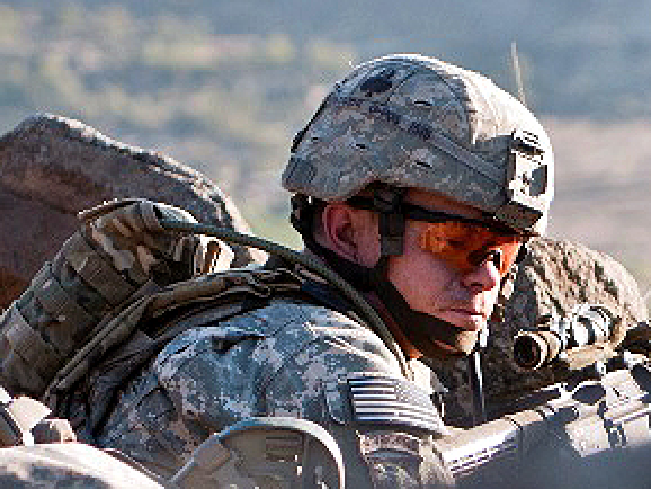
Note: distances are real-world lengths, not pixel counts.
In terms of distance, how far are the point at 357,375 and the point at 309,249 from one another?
1771 millimetres

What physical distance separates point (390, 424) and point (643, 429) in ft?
6.60

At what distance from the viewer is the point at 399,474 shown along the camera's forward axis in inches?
281

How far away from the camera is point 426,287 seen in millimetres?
8992

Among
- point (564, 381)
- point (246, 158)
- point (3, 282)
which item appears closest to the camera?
point (564, 381)

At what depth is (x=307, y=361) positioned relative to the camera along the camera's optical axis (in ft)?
25.8

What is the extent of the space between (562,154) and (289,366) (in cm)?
4162

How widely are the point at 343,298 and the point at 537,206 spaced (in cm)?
68

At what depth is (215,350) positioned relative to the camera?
26.4ft

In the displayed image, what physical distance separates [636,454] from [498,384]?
8180 mm

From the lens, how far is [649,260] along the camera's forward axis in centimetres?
3316

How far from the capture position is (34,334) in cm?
897

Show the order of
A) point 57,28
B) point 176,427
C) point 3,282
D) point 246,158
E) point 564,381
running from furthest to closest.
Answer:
point 57,28
point 246,158
point 3,282
point 564,381
point 176,427

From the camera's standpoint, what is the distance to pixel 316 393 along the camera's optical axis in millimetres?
7726

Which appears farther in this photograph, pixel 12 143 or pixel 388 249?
pixel 12 143

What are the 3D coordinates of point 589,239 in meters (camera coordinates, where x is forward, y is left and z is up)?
(37.23, -2.20, 0.04)

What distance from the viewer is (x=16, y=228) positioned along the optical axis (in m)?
12.4

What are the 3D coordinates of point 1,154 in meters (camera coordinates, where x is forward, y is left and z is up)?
(12.73, 0.92, 0.26)

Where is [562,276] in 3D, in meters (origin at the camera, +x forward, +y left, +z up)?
(12.46, -0.66, -0.09)

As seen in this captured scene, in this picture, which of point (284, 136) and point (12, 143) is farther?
point (284, 136)

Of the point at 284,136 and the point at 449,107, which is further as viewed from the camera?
the point at 284,136

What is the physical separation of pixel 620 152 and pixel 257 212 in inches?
388

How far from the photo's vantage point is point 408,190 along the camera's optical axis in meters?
9.06
